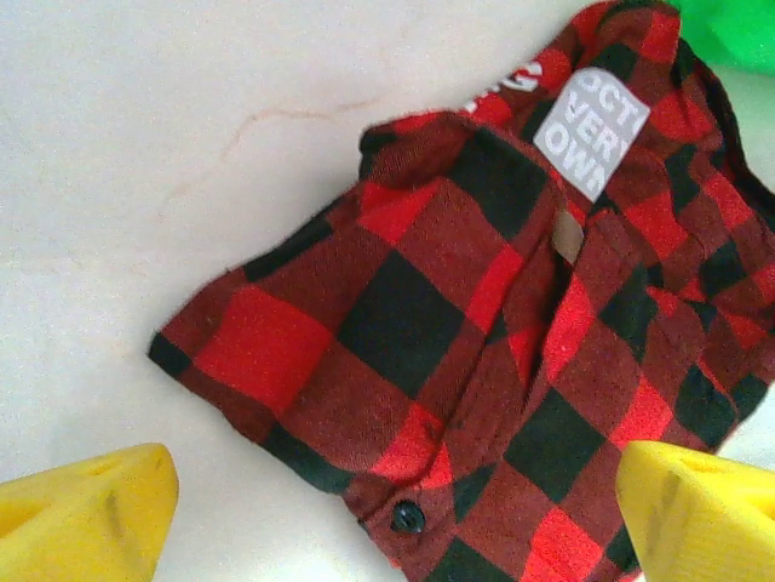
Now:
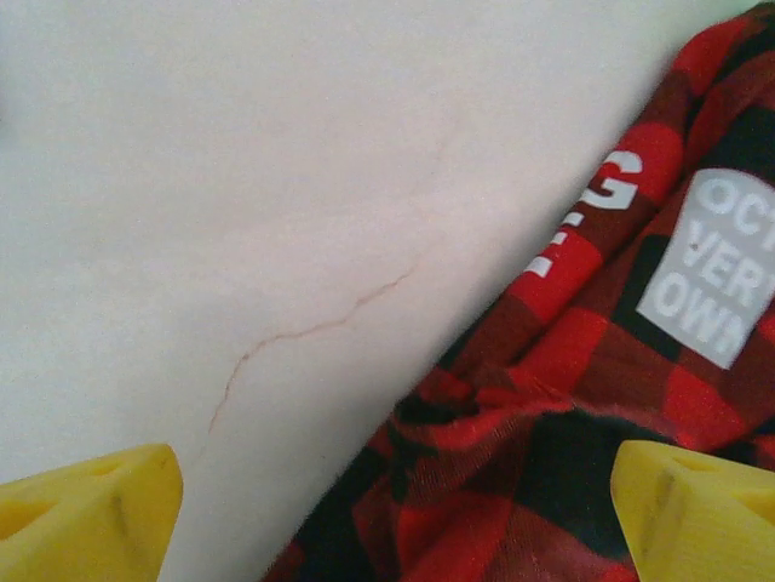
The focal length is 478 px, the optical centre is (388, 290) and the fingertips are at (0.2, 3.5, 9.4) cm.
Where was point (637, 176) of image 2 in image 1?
[539, 76]
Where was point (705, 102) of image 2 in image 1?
[586, 45]
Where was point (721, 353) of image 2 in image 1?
[590, 190]
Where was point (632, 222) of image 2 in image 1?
[533, 96]
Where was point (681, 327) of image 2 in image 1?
[562, 165]
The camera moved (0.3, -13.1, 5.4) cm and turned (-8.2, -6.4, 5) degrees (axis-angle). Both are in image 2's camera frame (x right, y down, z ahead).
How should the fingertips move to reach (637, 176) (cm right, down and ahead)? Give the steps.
In image 1: (539, 76)
Lens distortion: small
Without the rotation = (539, 76) rotated by (8.2, 6.4, -5) degrees = (591, -41)
Shift in y = -41 - 176 = -217 px
Pixels from centre = -41 - 290 = -331 px
Depth = (focal length * move down - pixels from centre * move ahead) / shift = (478 * (-13.1) - (-331) * 5.4) / (-217) = (-6261.8 - (-1787.4)) / (-217) = -4474.4 / (-217) = 20.6 cm
Right of the camera ~ 10.9 cm
Down from the camera ~ -5.0 cm
From the fingertips = (right, down, depth) - fingertips = (10.9, -5.0, 20.6) - (0.2, 3.5, 9.4) = (10.7, -8.5, 11.2) cm
Would the fingertips close on that exact spot? no
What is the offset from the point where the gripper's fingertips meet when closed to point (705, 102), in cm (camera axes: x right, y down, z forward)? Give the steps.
In image 1: (586, 45)
Lens distortion: small
Without the rotation = (586, 45) rotated by (8.2, 6.4, -5) degrees = (646, -89)
Shift in y = -89 - 102 = -191 px
Pixels from centre = -89 - 290 = -379 px
Depth = (focal length * move down - pixels from centre * move ahead) / shift = (478 * (-13.1) - (-379) * 5.4) / (-191) = (-6261.8 - (-2046.6)) / (-191) = -4215.2 / (-191) = 22.1 cm
Right of the camera ~ 14.9 cm
Down from the camera ~ -8.8 cm
From the fingertips = (right, down, depth) - fingertips = (14.9, -8.8, 22.1) - (0.2, 3.5, 9.4) = (14.7, -12.3, 12.7) cm
Would the fingertips close on that exact spot? no
